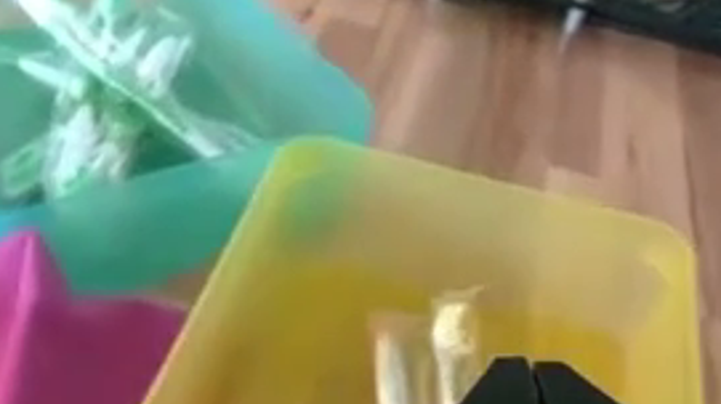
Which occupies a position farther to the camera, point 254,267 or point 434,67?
point 434,67

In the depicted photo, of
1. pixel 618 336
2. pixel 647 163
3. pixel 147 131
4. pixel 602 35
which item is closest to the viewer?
pixel 618 336

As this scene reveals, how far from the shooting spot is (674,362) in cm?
33.9

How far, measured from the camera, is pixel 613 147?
542 millimetres

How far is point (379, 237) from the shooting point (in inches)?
16.24

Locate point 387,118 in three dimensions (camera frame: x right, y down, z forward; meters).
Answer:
(0.018, -0.051, 0.534)

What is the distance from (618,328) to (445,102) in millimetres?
207

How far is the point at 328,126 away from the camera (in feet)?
1.475

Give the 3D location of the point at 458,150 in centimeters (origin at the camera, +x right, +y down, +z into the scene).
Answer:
(6.0, -3.1, 51.8)

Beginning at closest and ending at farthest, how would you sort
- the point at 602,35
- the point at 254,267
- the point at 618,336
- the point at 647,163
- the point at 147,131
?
the point at 254,267, the point at 618,336, the point at 147,131, the point at 647,163, the point at 602,35

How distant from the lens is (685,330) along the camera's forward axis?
0.332m

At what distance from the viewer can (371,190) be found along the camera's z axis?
15.69 inches

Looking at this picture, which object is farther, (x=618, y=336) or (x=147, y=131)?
(x=147, y=131)

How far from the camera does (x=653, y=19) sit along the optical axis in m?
0.657

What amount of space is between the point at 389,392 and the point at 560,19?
1.320 ft

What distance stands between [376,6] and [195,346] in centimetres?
39.0

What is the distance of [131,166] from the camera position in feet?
1.439

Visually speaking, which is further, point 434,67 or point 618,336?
point 434,67

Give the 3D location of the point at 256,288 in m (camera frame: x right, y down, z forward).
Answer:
(-0.043, 0.037, 0.373)

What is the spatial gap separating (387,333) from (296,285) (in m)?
0.050

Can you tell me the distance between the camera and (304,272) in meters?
0.415

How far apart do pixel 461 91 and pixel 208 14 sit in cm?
16.5

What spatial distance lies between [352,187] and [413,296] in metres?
0.062
